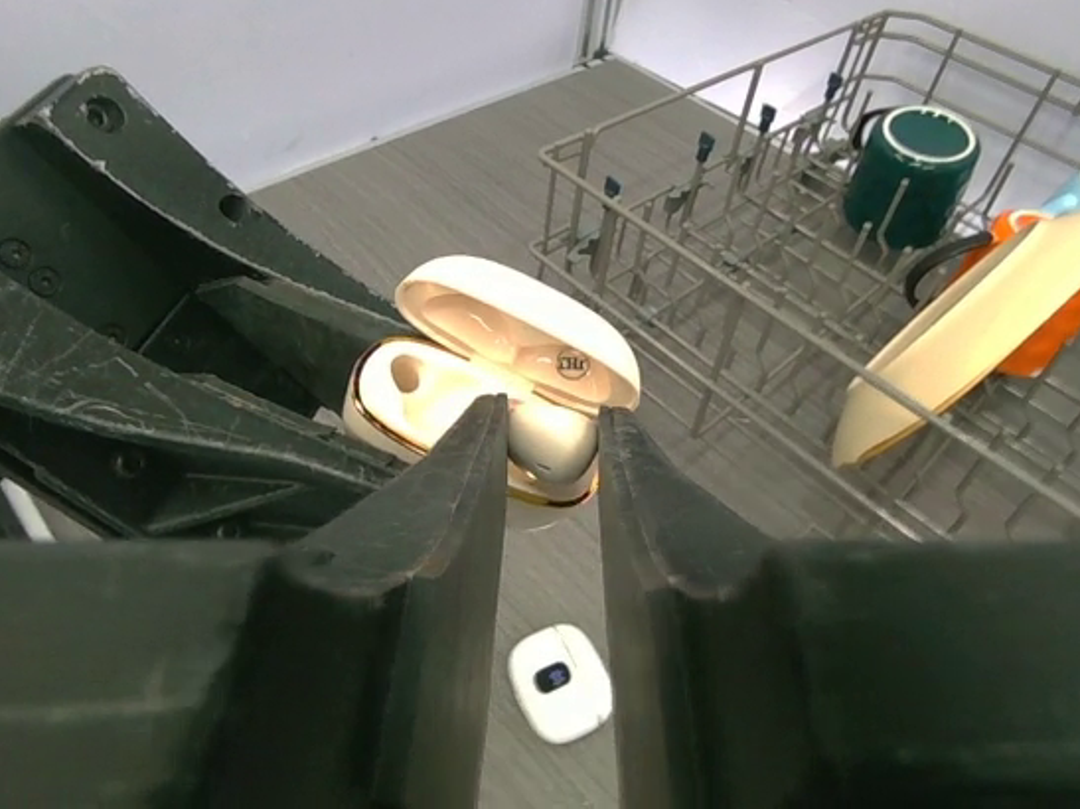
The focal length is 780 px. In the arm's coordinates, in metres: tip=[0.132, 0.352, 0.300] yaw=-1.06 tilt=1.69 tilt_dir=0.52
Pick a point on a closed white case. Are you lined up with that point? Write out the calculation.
Closed white case: at (561, 683)
Where the gripper would land if it went straight down: below the image
Gap right in the image ~ 0.024 m
Gap up in the image ~ 0.059 m
Image right, in the arm's axes = (cos(yaw), sin(yaw)) = (cos(-1.06), sin(-1.06)) = (0.489, -0.872)
Image up, in the arm's axes = (-sin(yaw), cos(yaw)) = (0.872, 0.489)
Move = gap right * image right + gap up * image up = 0.024 * (0.489, -0.872) + 0.059 * (0.872, 0.489) = (0.063, 0.008) m
New position = tip + move = (0.132, 0.352) + (0.063, 0.008) = (0.195, 0.360) m
Length of the move = sqrt(0.063**2 + 0.008**2) = 0.064 m
Lined up (within 0.02 m)? 0.064 >= 0.02, so no
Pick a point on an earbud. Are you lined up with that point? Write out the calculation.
Earbud: at (553, 431)
Where the gripper would land if it went straight down: below the image
Gap right in the image ~ 0.001 m
Gap up in the image ~ -0.002 m
Image right, in the arm's axes = (cos(yaw), sin(yaw)) = (cos(-1.06), sin(-1.06)) = (0.489, -0.872)
Image up, in the arm's axes = (-sin(yaw), cos(yaw)) = (0.872, 0.489)
Move = gap right * image right + gap up * image up = 0.001 * (0.489, -0.872) + (-0.002) * (0.872, 0.489) = (-0.001, -0.002) m
New position = tip + move = (0.132, 0.352) + (-0.001, -0.002) = (0.131, 0.350) m
Length of the move = sqrt((-0.001)**2 + (-0.002)**2) = 0.002 m
Lined up (within 0.02 m)? 0.002 < 0.02, so yes
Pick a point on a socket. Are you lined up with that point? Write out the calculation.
Socket: at (395, 379)
Where the gripper would land if it went straight down: below the image
Gap right in the image ~ -0.030 m
Gap up in the image ~ 0.009 m
Image right, in the arm's axes = (cos(yaw), sin(yaw)) = (cos(-1.06), sin(-1.06)) = (0.489, -0.872)
Image up, in the arm's axes = (-sin(yaw), cos(yaw)) = (0.872, 0.489)
Move = gap right * image right + gap up * image up = -0.030 * (0.489, -0.872) + 0.009 * (0.872, 0.489) = (-0.007, 0.031) m
New position = tip + move = (0.132, 0.352) + (-0.007, 0.031) = (0.125, 0.383) m
Length of the move = sqrt((-0.007)**2 + 0.031**2) = 0.032 m
Lined up (within 0.02 m)? 0.032 >= 0.02, so no
